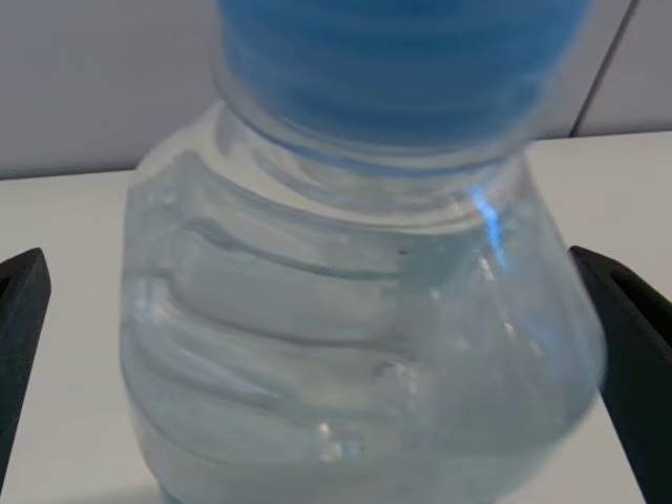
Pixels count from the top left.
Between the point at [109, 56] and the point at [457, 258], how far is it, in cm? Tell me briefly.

The distance is about 15.2 centimetres.

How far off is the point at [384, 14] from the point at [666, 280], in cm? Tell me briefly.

Estimated: 15.1 centimetres.

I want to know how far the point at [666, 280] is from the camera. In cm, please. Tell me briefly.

Maybe 28.0 centimetres.

